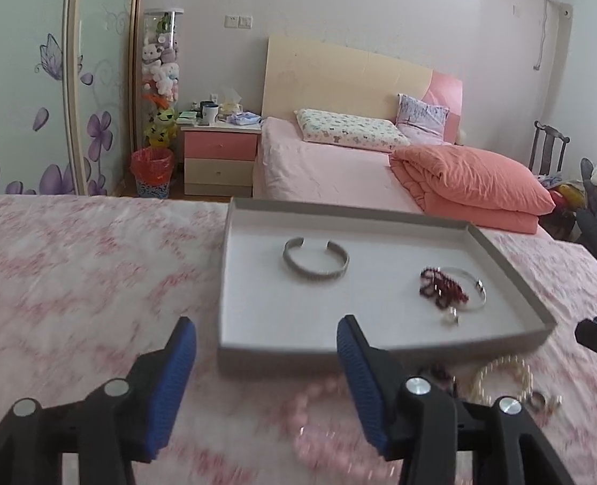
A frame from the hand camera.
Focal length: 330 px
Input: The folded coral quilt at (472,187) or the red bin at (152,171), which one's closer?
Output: folded coral quilt
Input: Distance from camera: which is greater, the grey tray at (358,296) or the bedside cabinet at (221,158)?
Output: bedside cabinet
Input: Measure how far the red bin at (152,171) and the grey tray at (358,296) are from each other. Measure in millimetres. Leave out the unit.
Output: 1765
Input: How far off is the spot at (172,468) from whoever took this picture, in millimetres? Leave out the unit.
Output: 146
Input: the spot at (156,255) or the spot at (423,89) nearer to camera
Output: spot at (156,255)
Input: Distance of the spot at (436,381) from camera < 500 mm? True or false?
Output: True
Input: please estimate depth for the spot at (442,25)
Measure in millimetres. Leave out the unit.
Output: 1905
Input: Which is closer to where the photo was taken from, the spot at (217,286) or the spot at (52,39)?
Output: spot at (217,286)
